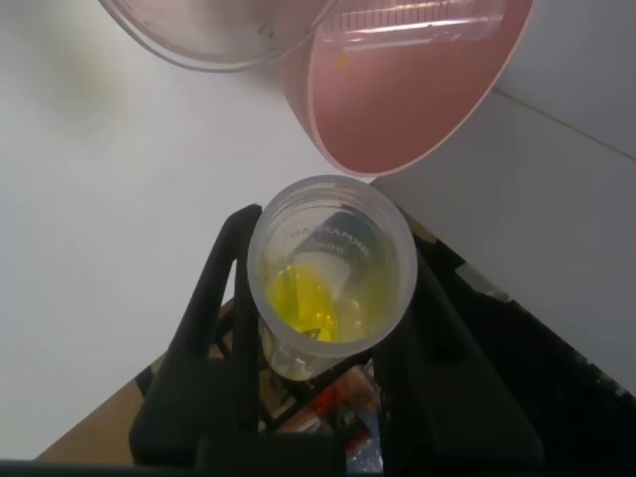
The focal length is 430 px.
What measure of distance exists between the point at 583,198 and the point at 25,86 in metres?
0.45

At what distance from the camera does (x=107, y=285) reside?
0.28 metres

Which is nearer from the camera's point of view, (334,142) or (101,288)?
(334,142)

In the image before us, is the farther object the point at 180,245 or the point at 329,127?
the point at 180,245

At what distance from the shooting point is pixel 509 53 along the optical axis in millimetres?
257

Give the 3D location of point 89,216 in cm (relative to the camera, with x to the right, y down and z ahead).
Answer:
(-13.1, -1.3, 23.5)

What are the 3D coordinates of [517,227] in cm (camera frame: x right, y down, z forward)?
(23.9, -1.3, 54.5)

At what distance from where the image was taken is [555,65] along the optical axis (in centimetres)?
34.8

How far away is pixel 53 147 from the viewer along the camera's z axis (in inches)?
7.81

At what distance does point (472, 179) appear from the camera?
0.56 metres

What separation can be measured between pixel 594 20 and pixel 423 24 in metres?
0.13

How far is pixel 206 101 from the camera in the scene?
9.31 inches

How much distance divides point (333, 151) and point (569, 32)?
0.22 metres

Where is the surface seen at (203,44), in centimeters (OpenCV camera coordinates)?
(-5.9, -9.9, 21.5)

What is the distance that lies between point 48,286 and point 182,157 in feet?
0.38

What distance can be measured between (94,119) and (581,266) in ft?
1.63

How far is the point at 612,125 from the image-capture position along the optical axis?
1.137 feet

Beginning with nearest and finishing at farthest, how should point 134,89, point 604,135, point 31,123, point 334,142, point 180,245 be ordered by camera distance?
point 31,123
point 134,89
point 334,142
point 180,245
point 604,135

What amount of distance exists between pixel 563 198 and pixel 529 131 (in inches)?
3.05

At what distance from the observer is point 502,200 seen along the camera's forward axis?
21.12 inches

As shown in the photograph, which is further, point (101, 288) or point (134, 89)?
point (101, 288)

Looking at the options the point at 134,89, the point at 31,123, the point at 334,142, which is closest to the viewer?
the point at 31,123

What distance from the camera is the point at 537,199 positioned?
18.94 inches
